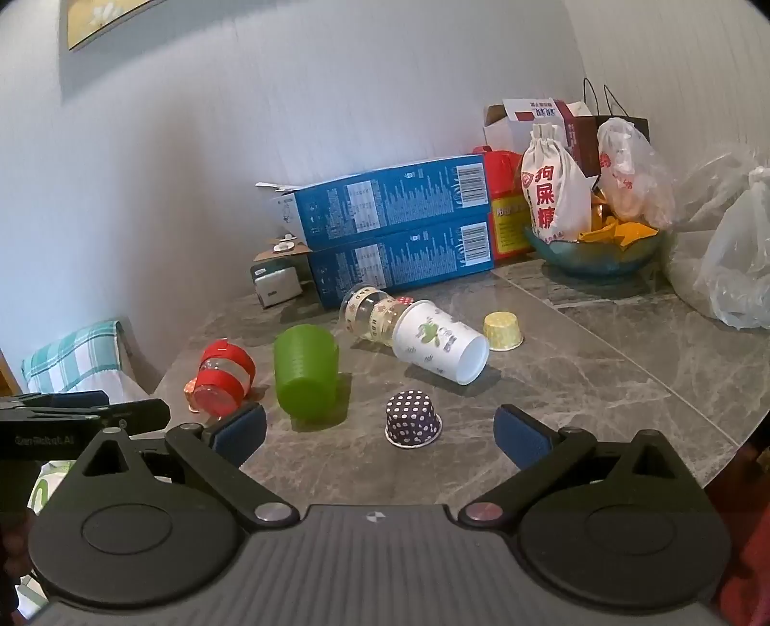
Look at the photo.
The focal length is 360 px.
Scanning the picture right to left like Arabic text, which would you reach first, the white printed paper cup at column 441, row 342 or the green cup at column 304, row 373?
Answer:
the white printed paper cup
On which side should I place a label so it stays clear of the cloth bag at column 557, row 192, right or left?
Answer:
left
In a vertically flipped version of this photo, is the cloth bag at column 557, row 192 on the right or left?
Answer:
right
